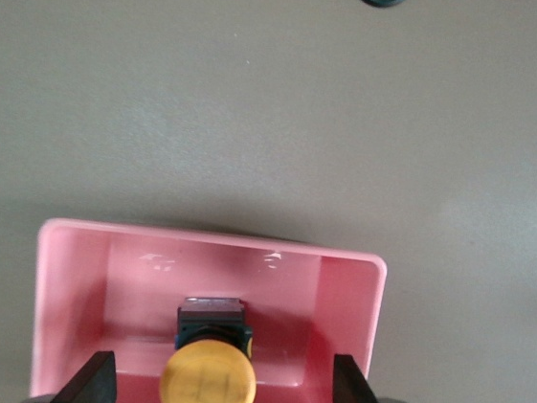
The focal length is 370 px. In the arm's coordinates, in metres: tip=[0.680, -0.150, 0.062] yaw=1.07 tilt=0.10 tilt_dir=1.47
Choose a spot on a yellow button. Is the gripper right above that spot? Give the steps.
Yellow button: pixel (207, 387)
Spot straight below the gripper: (227, 363)
Offset right in the picture ≈ -0.009 m
Offset up in the picture ≈ -0.003 m
Picture right, in the arm's axes = (cos(yaw), sin(yaw)) = (cos(1.07), sin(1.07)) = (0.480, 0.877)
Picture up, in the arm's axes = (-sin(yaw), cos(yaw)) = (-0.877, 0.480)
Move = offset right × picture right + offset up × picture up = -0.009 × (0.480, 0.877) + (-0.003) × (-0.877, 0.480) = (-0.002, -0.009) m
Goal = tip + move = (0.680, -0.150) + (-0.002, -0.009) = (0.678, -0.159) m
Length of the move = √((-0.002)² + (-0.009)²) = 0.009 m
Lined up (within 0.02 m)? 0.009 < 0.02, so yes
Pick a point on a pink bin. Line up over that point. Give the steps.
Pink bin: pixel (135, 274)
Spot straight below the gripper: (227, 363)
Offset right in the picture ≈ -0.053 m
Offset up in the picture ≈ 0.029 m
Picture right, in the arm's axes = (cos(yaw), sin(yaw)) = (cos(1.07), sin(1.07)) = (0.480, 0.877)
Picture up, in the arm's axes = (-sin(yaw), cos(yaw)) = (-0.877, 0.480)
Move = offset right × picture right + offset up × picture up = -0.053 × (0.480, 0.877) + 0.029 × (-0.877, 0.480) = (-0.051, -0.033) m
Goal = tip + move = (0.680, -0.150) + (-0.051, -0.033) = (0.629, -0.183) m
Length of the move = √((-0.051)² + (-0.033)²) = 0.061 m
Lined up before the move (within 0.02 m)? 0.061 ≥ 0.02, so no
